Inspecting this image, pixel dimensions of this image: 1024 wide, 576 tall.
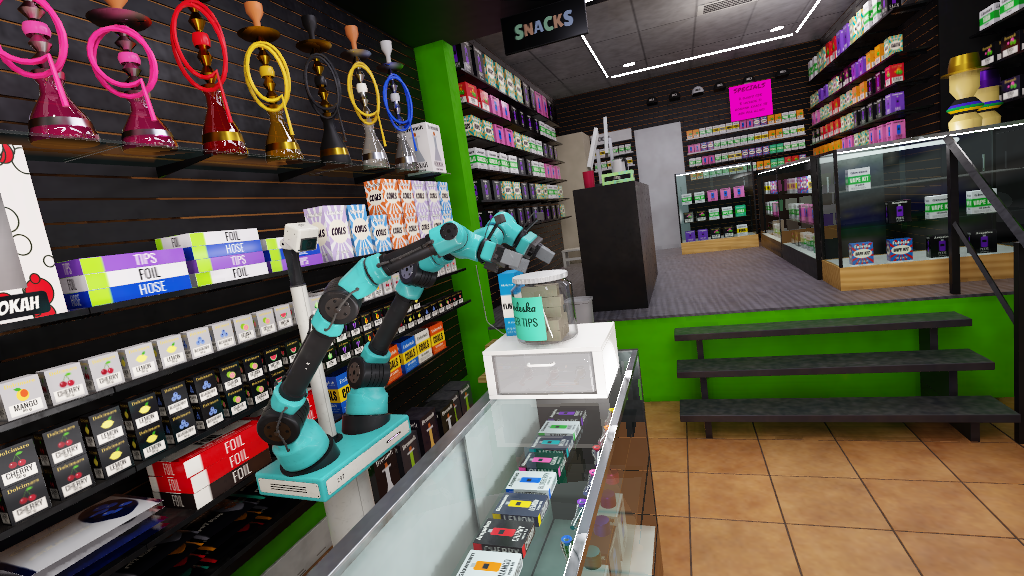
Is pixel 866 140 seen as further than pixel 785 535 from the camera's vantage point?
Yes

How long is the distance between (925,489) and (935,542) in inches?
16.00

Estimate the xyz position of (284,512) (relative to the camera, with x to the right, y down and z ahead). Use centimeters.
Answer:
(-88.5, 87.4, 189.6)

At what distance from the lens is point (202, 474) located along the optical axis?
159.1cm

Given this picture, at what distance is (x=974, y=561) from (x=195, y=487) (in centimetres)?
280.5

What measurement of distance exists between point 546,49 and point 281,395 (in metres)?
5.390

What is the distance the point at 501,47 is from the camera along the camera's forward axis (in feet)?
17.832

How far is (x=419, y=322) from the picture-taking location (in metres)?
2.940

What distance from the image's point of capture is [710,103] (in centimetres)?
755.5

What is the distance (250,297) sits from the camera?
218.8 centimetres

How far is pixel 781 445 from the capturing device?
2843 millimetres

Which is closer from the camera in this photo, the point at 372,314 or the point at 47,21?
the point at 47,21

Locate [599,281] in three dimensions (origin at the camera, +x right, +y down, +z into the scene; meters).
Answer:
(0.715, -0.053, 3.979)

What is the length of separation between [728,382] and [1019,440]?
4.800 ft

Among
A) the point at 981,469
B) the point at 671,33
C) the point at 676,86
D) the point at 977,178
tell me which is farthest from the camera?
the point at 676,86

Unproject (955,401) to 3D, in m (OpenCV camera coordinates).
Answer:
(2.449, 0.627, 2.690)

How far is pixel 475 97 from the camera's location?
13.923ft

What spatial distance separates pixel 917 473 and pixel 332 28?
396.9cm

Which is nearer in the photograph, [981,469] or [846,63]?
[981,469]

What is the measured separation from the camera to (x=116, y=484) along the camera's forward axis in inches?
63.97

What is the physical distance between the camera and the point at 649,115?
7.865 m

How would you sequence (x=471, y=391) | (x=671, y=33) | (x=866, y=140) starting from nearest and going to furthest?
(x=471, y=391), (x=866, y=140), (x=671, y=33)

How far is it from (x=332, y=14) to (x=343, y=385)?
7.239 ft
